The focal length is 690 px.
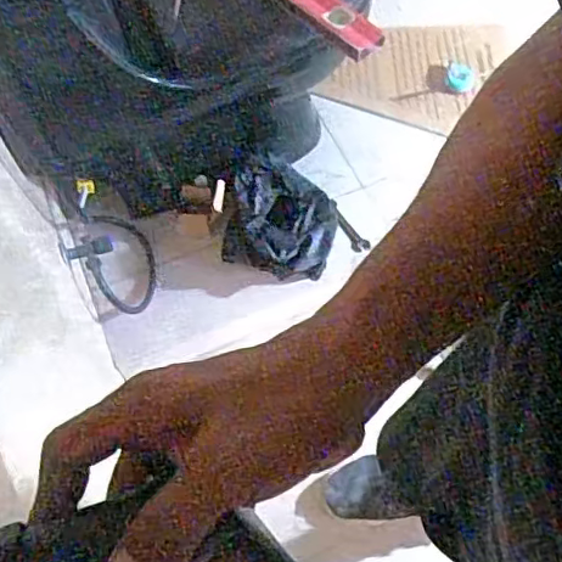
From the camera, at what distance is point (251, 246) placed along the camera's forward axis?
4.191 feet

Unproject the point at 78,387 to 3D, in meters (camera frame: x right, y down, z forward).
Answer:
(-0.371, 0.193, 1.289)

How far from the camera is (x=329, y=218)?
1.354 m

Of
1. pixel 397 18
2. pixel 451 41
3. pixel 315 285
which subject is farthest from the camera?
pixel 397 18

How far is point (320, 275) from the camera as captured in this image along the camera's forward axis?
1.364 m

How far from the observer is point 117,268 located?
49.13 inches

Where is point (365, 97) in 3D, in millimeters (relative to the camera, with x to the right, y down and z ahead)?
(194, -420, 1563)

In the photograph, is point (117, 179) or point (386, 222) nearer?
point (117, 179)

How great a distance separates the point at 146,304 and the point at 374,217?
0.495 metres

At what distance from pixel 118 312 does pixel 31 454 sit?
0.927ft

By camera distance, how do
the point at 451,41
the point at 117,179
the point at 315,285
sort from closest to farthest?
the point at 117,179, the point at 315,285, the point at 451,41

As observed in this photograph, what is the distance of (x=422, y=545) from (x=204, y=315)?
562 millimetres

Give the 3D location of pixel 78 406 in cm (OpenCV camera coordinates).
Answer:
(-37.0, 22.8, 128.9)

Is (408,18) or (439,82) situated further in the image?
(408,18)

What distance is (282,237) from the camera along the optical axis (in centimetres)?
128.2

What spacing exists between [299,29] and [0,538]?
94.5cm

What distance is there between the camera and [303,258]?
4.269 ft

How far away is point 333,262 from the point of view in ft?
4.579

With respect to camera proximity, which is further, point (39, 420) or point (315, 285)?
point (315, 285)

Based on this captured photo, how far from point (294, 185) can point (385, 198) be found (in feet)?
0.656

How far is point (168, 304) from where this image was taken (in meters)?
1.317

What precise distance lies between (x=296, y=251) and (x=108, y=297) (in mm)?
351

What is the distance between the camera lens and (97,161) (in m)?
1.199
